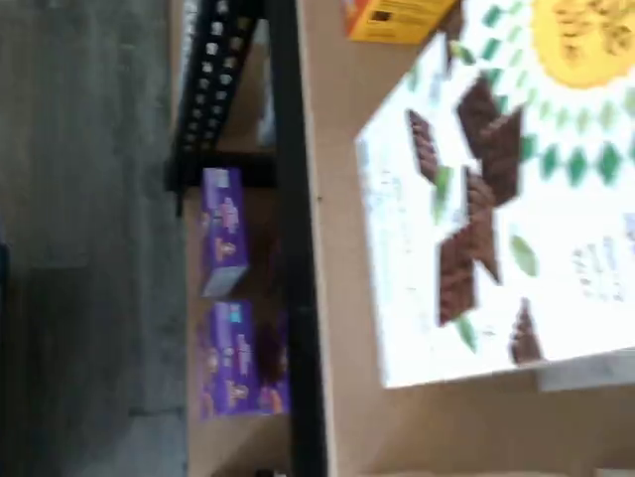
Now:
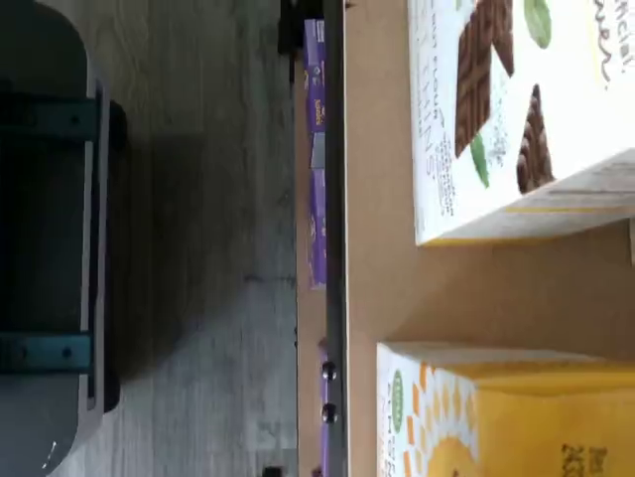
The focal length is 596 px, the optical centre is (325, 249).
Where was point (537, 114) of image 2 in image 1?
[527, 315]
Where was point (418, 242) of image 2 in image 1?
[386, 384]
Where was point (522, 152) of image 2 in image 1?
[516, 338]
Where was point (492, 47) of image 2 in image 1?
[476, 261]
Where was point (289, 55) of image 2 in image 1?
[175, 191]
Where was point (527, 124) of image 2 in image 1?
[519, 321]
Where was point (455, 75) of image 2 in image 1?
[437, 269]
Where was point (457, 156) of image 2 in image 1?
[439, 326]
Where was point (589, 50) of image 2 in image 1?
[572, 288]
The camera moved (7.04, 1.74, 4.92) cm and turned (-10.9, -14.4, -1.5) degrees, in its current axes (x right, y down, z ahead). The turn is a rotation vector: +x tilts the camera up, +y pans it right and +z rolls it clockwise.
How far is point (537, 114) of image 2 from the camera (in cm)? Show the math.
In image 1: (527, 315)
Lens distortion: small
With the camera's turn undone = (527, 315) rotated by (10.9, 14.4, 1.5) degrees = (712, 210)
Shift in x = 712 - 537 = 175 px
Pixels from centre = 712 - 325 = 387 px
Depth = (focal length × move right - pixels from centre × move ahead) / shift = (596 × 7.04 - 387 × 4.92) / 175 = (4195.84 - 1904.04) / 175 = 2291.8 / 175 = 13.1 cm
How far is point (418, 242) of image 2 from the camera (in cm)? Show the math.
In image 1: (386, 384)
Lens distortion: small
With the camera's turn undone = (386, 384) rotated by (10.9, 14.4, 1.5) degrees = (539, 276)
Shift in x = 539 - 418 = 121 px
Pixels from centre = 539 - 325 = 214 px
Depth = (focal length × move right - pixels from centre × move ahead) / shift = (596 × 7.04 - 214 × 4.92) / 121 = (4195.84 - 1052.88) / 121 = 3142.96 / 121 = 26.0 cm
